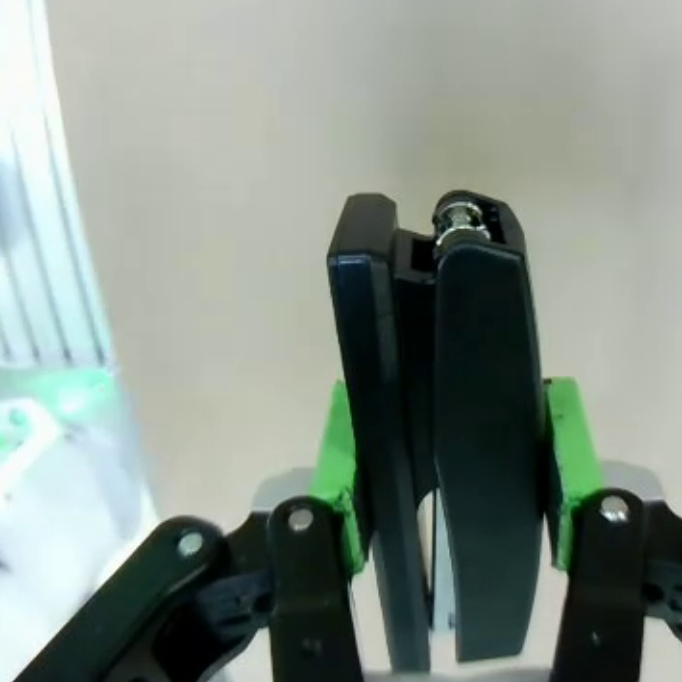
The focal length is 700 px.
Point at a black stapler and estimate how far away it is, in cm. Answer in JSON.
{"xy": [463, 375], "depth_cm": 11.7}
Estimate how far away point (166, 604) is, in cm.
8.6
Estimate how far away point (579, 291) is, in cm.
26.9
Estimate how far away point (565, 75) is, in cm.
23.8
